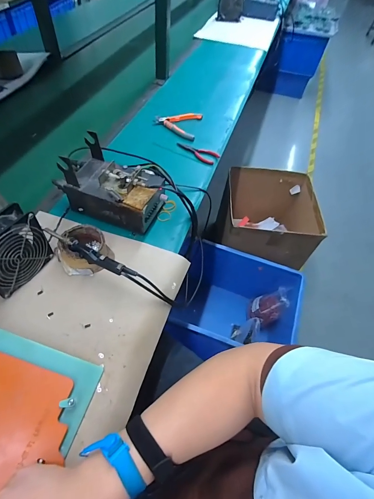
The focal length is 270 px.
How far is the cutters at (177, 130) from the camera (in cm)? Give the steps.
Edges: (155, 119), (201, 119)
Actual span across the line of sight ~ 14.0 cm
Span in the image = 201 - 155 = 46 px
Distance = focal length * actual span / span in the image = 270 * 14.0 / 46 = 82.2 cm
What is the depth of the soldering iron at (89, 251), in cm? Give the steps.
Edges: (43, 229), (137, 275)
Actual span across the line of sight ~ 18.3 cm
Span in the image = sqrt((137 - 43)**2 + (275 - 229)**2) = 105 px
Distance = focal length * actual span / span in the image = 270 * 18.3 / 105 = 47.1 cm
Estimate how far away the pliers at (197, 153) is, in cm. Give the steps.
Edges: (177, 145), (220, 157)
Actual span across the line of sight ~ 12.2 cm
Span in the image = sqrt((220 - 177)**2 + (157 - 145)**2) = 45 px
Distance = focal length * actual span / span in the image = 270 * 12.2 / 45 = 73.2 cm
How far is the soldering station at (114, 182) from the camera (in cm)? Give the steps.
Edges: (59, 157), (154, 220)
Actual span across the line of sight ~ 24.3 cm
Span in the image = sqrt((154 - 59)**2 + (220 - 157)**2) = 114 px
Distance = focal length * actual span / span in the image = 270 * 24.3 / 114 = 57.6 cm
